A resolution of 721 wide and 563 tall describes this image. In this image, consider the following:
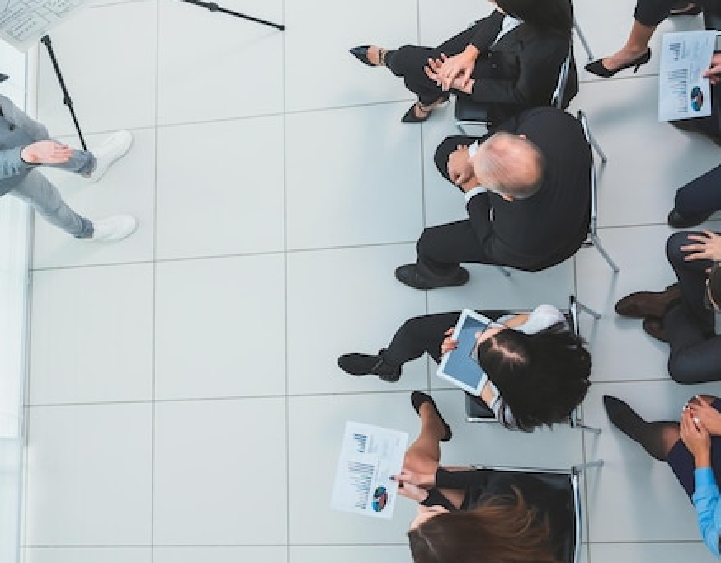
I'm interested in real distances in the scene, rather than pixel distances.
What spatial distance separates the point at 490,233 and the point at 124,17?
2281 millimetres

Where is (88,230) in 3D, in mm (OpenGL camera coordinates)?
(-1252, 235, -3674)

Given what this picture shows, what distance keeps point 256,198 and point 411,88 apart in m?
0.88

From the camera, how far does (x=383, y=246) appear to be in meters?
3.59

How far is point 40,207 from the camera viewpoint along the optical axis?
3.38 m

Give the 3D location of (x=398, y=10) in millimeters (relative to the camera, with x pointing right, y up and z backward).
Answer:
(176, 1261, -3743)

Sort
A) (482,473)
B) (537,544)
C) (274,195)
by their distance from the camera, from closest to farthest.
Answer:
1. (537,544)
2. (482,473)
3. (274,195)

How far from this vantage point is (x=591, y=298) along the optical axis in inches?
134

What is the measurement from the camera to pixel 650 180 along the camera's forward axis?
344cm

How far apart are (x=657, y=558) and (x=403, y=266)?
153cm

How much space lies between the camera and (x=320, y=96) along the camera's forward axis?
3731 mm

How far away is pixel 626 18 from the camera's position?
3554 millimetres

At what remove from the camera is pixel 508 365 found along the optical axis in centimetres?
251

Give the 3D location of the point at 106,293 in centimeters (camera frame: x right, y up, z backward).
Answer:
(-120, -5, -379)

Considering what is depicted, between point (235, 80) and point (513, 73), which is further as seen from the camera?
point (235, 80)

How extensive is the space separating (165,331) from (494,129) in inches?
68.6

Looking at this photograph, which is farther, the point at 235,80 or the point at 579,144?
the point at 235,80

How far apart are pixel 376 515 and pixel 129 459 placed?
119 cm

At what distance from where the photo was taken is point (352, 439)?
3.31 metres

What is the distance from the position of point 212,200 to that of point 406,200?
91 cm

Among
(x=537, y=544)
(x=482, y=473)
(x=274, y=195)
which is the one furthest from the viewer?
(x=274, y=195)

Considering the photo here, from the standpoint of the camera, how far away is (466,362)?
2.93 metres

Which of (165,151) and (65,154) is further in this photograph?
(165,151)
